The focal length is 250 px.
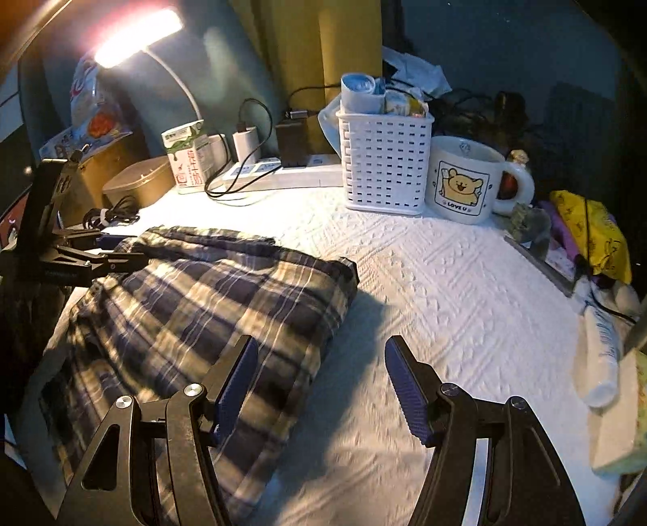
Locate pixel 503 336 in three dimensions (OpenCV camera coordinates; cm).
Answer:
(14.6, 4.8, 15.7)

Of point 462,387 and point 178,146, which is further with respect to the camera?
point 178,146

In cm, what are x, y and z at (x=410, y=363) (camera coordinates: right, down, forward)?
(3.4, 3.4, 8.9)

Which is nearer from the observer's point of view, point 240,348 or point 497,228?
point 240,348

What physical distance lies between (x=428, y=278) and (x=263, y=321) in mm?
146

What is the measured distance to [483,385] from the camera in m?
0.135

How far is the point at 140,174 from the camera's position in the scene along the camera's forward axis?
1.137 ft

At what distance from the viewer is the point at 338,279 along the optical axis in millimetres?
167

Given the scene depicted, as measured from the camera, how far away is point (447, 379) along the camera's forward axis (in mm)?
144

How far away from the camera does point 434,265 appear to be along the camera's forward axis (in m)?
0.217

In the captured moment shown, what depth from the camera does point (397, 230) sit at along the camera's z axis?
0.838 feet

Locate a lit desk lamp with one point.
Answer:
(134, 36)

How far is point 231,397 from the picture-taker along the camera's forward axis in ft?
0.247

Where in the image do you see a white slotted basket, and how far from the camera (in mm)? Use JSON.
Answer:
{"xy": [384, 161], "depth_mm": 233}

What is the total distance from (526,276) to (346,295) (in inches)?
7.58

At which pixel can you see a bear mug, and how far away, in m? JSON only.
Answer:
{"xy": [464, 182], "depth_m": 0.222}

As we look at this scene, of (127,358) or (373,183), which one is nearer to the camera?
(127,358)

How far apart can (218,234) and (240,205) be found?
0.477 ft

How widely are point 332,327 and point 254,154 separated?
321mm

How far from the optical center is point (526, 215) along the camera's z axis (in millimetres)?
190
